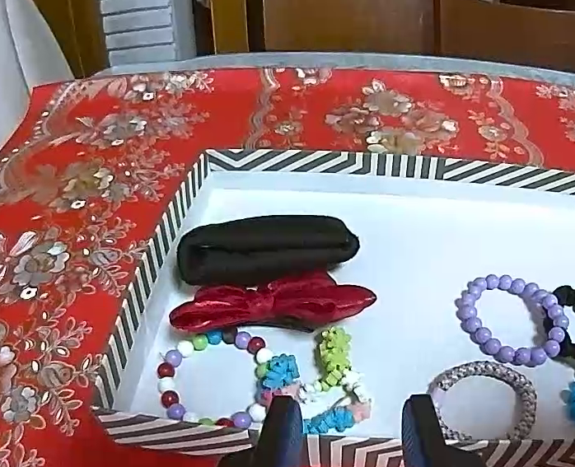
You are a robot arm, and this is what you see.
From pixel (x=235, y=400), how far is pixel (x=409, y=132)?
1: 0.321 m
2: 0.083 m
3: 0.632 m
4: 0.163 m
1
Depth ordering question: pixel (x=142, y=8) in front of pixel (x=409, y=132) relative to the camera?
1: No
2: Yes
1
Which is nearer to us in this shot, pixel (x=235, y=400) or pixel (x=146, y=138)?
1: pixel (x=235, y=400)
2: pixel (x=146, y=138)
1
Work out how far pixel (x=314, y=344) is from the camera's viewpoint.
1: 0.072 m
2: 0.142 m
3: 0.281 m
3
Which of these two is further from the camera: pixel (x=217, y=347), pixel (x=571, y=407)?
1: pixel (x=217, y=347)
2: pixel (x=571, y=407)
1
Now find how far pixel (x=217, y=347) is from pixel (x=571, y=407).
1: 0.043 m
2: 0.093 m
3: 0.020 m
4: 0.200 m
4
